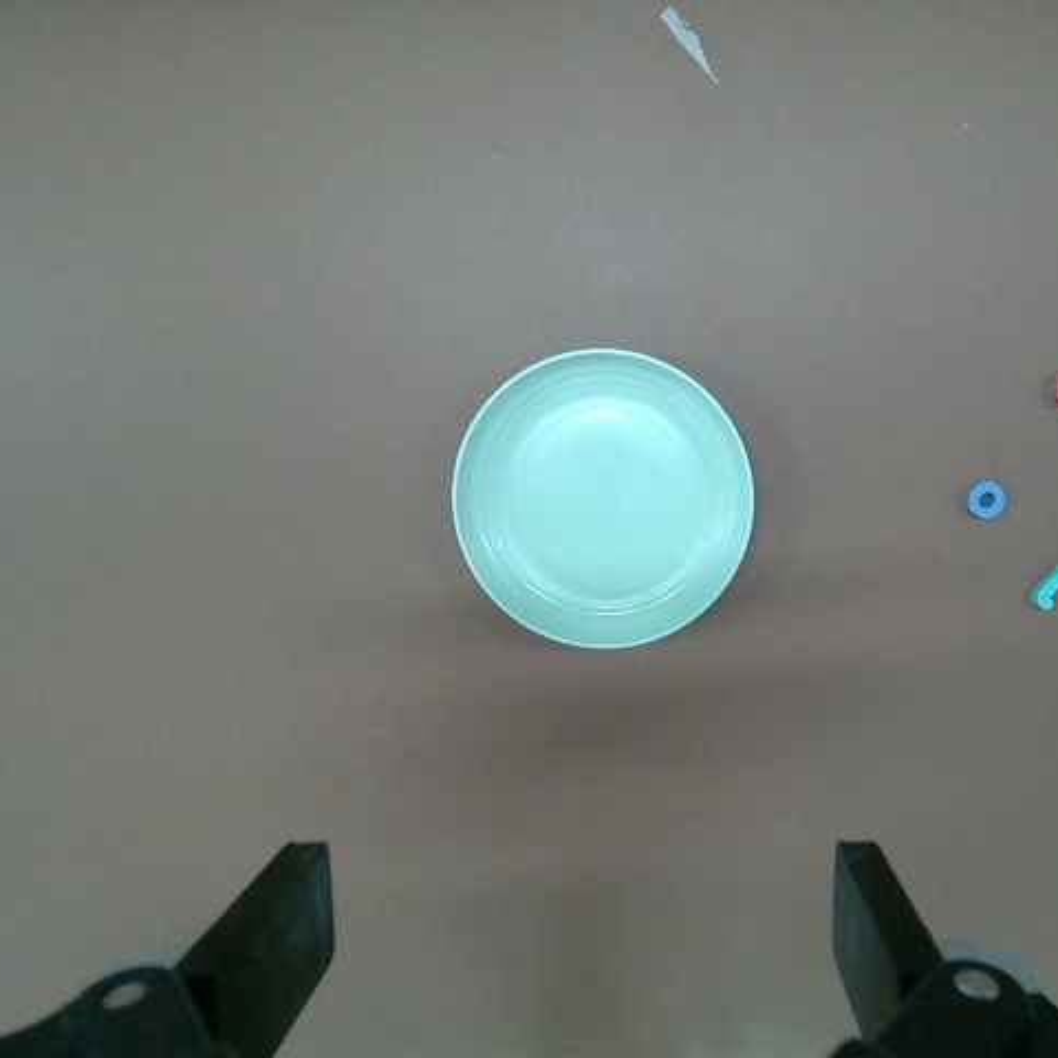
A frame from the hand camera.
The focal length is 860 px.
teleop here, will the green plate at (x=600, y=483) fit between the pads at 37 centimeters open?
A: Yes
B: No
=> A
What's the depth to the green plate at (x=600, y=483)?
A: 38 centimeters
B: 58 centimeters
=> B
